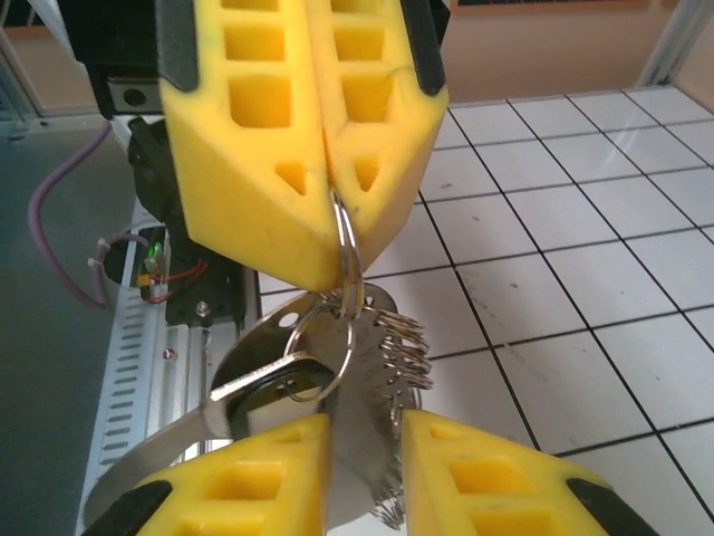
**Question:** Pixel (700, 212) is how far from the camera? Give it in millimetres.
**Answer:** 522 millimetres.

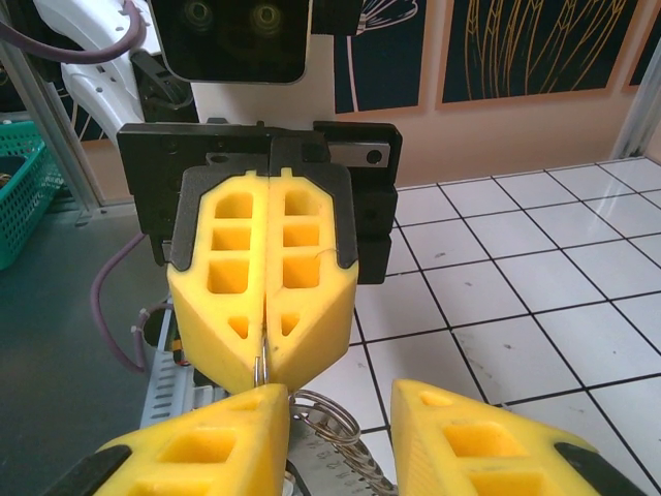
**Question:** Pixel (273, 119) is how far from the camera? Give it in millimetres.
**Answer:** 156 millimetres.

